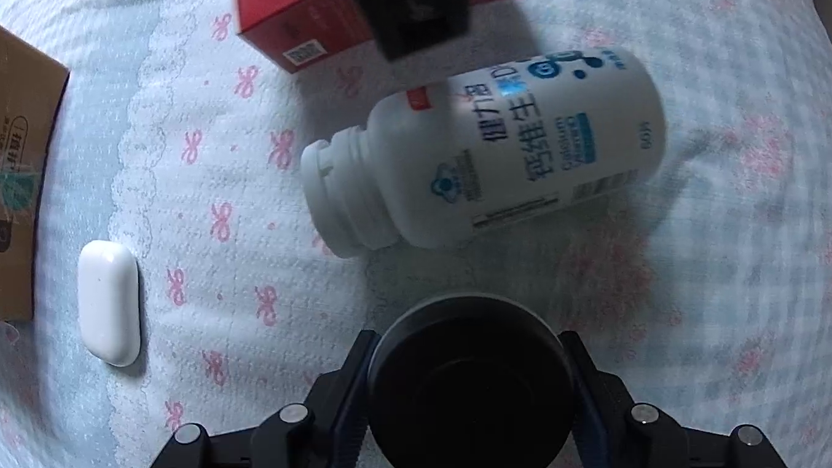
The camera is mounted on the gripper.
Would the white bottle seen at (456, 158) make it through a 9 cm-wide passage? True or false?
True
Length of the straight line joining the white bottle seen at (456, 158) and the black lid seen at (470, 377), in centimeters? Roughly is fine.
In the real scene, the white bottle seen at (456, 158) and the black lid seen at (470, 377) are separated by 5 cm, point to point.
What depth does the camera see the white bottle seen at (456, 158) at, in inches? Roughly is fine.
The camera sees the white bottle seen at (456, 158) at a depth of 3 in.
